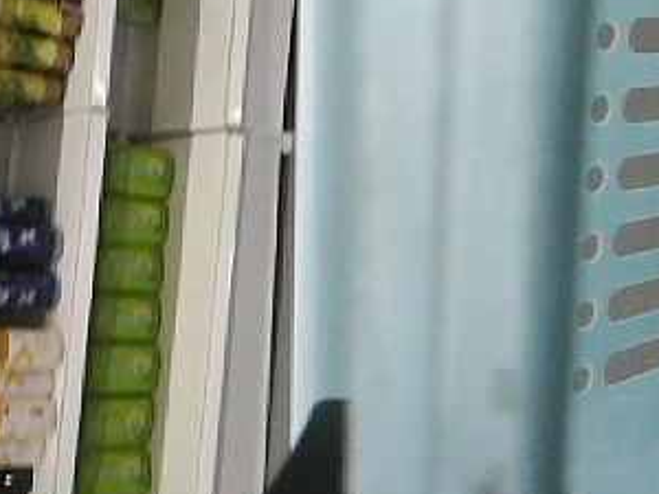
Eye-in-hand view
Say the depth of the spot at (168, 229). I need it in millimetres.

2322 millimetres

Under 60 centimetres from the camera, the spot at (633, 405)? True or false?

true

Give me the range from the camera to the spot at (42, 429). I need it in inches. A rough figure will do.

83 inches

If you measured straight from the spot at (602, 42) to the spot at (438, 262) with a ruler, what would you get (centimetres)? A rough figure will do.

20 centimetres

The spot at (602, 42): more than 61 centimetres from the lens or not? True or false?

false

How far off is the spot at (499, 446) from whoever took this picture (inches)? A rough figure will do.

3 inches

